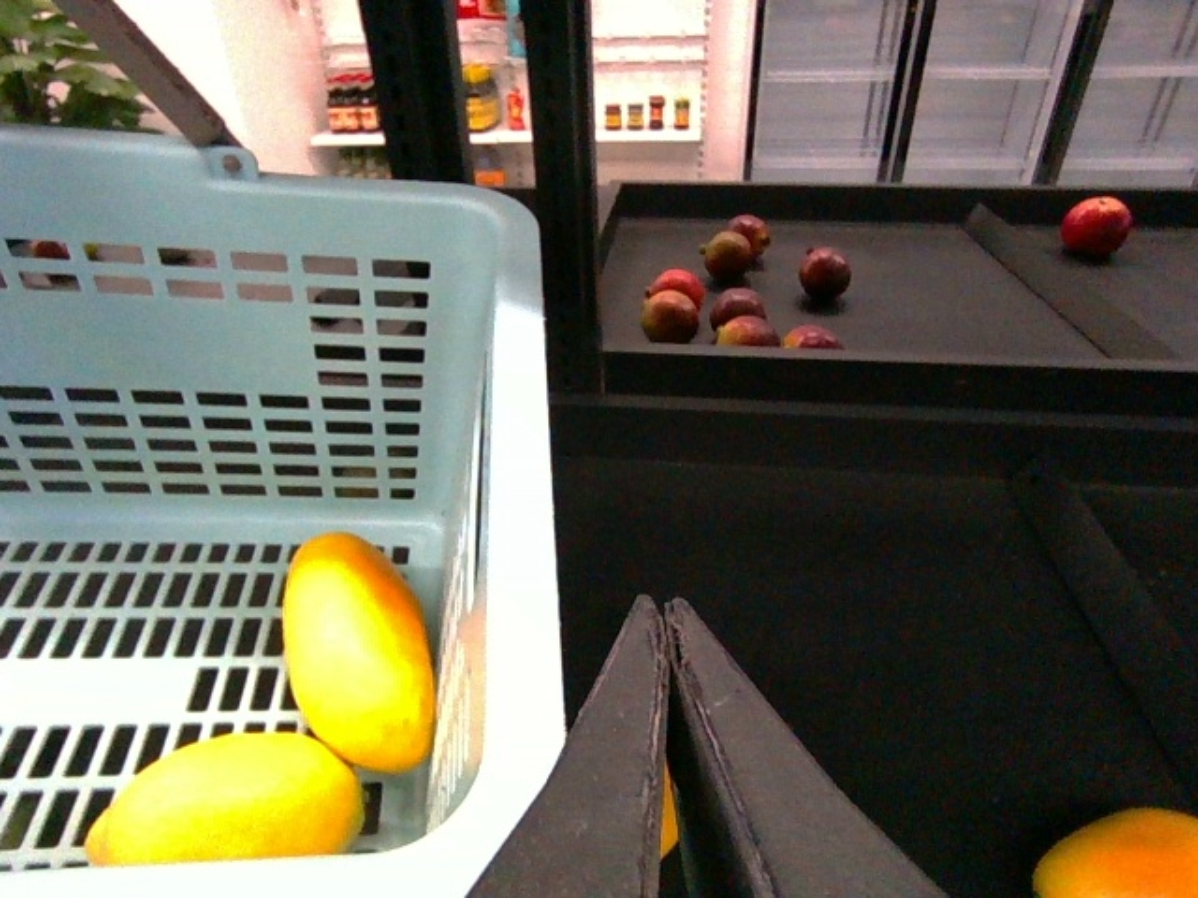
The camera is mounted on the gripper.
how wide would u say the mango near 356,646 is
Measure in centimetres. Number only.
5.9
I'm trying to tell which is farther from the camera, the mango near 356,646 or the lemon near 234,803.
mango
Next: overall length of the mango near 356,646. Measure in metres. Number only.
0.111
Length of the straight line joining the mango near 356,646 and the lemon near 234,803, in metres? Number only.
0.070
